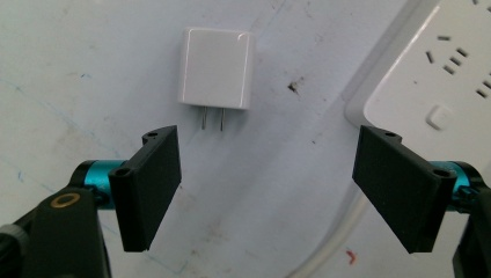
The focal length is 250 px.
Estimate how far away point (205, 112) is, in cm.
18.9
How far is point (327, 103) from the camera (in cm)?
19.0
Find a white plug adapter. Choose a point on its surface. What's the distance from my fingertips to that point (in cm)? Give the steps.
Where the fingertips would meet: pixel (268, 153), depth ~ 11.2 cm
White plug adapter: pixel (217, 49), depth ~ 15.9 cm
Ahead = object depth - fingertip depth = 15.9 - 11.2 = 4.7 cm
Right of the fingertips ~ -2.8 cm
Down from the fingertips ~ -6.3 cm
Distance = sqrt(ahead**2 + right**2 + down**2) = sqrt(4.7**2 + (-2.8)**2 + (-6.3)**2) = 8.3 cm
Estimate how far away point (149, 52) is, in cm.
18.9
